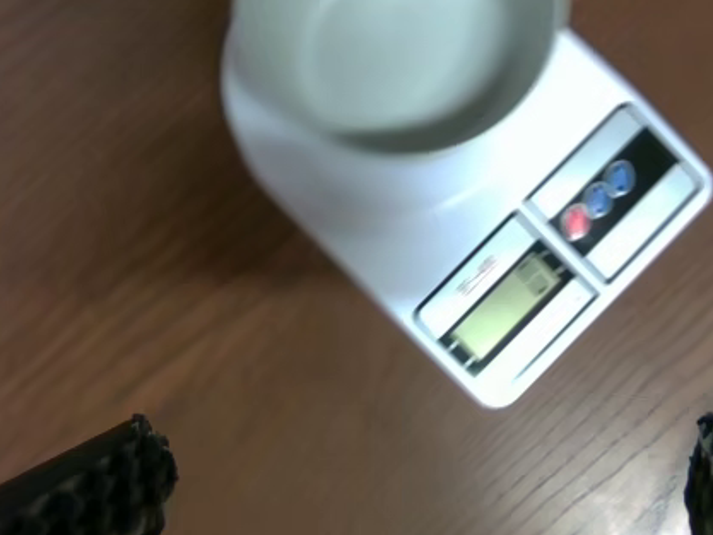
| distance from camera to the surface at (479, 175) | 24.8 cm. |
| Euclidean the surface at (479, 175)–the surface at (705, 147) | 11.8 cm. |
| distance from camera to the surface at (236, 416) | 28.0 cm. |
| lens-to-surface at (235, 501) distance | 27.6 cm. |
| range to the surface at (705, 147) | 25.3 cm. |
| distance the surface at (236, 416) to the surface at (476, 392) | 11.7 cm. |
